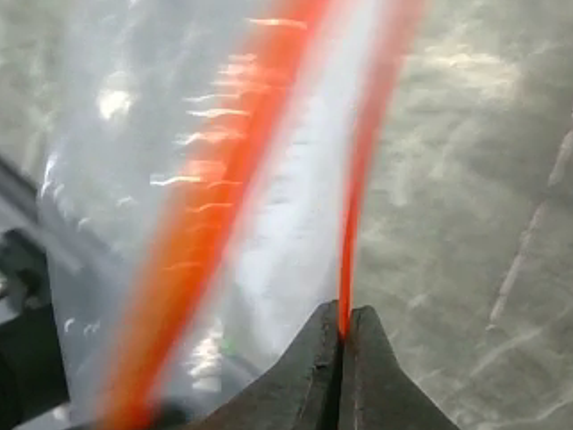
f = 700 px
How far apart are point 491,291 and point 241,34 in real space, point to point (cm)?
Straight line: 15 cm.
Point 263,75: less than 20 cm from camera? True or false?
False.
Find the distance between point 461,363 and the camera. [cm]
27 cm, roughly.
Checking: how far is point 241,34 from my camera right now (cm)?
31 cm, roughly.
distance point 366,343 and point 263,75
[cm]
Estimated: 21 cm.
distance camera point 491,291
[cm]
I'd estimate 25 cm.
